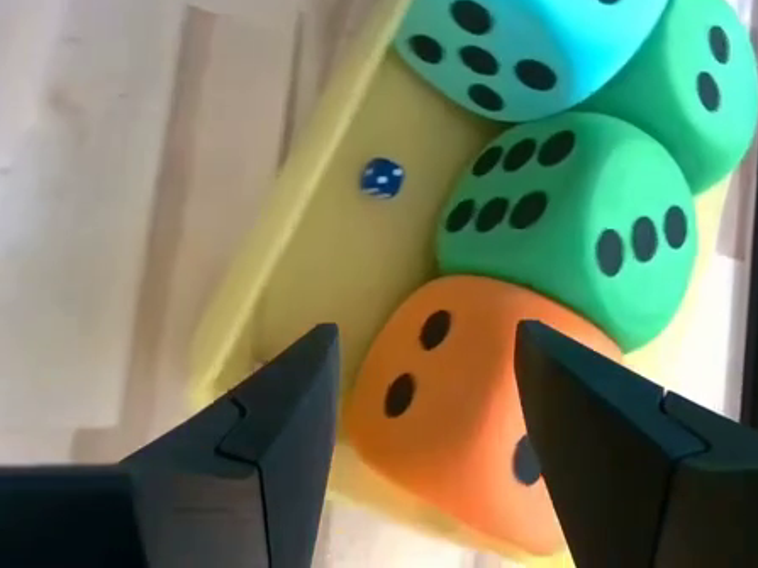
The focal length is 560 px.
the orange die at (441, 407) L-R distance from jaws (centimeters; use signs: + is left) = -0.8
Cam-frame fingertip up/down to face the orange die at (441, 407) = down
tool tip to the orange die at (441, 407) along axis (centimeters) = 5.8
